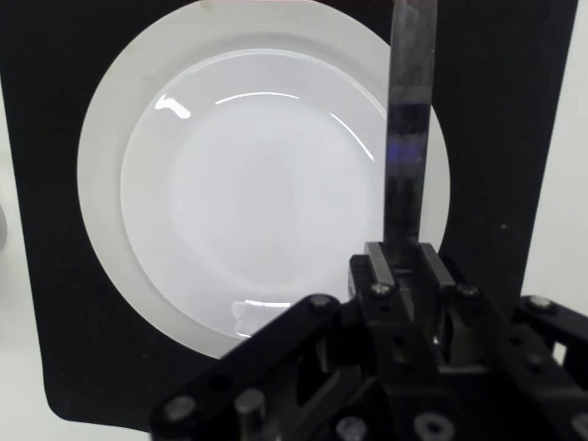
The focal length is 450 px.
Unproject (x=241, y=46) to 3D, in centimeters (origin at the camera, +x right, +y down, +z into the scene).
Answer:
(-3.0, -10.2, 26.5)

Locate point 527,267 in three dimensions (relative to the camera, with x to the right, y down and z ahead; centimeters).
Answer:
(16.1, 3.3, 29.9)

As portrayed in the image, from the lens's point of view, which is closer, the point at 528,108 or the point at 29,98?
the point at 528,108

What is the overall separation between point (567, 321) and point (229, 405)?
8.8 cm

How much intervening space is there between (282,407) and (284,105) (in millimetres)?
210

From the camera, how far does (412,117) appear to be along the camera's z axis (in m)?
0.147

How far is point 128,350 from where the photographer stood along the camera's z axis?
1.182 feet

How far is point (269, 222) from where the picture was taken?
0.992 feet

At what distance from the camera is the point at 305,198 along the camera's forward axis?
294mm

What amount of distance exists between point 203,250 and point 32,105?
0.149 meters

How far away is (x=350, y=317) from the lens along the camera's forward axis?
122mm

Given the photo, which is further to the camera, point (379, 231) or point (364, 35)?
point (379, 231)

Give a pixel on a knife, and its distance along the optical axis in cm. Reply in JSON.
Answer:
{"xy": [407, 137], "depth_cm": 14.9}

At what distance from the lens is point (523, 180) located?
0.927 feet

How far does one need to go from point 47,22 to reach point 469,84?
26.8 centimetres

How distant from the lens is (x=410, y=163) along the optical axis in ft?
0.497

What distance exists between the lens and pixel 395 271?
15.4 cm

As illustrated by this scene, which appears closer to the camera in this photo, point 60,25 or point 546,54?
point 546,54
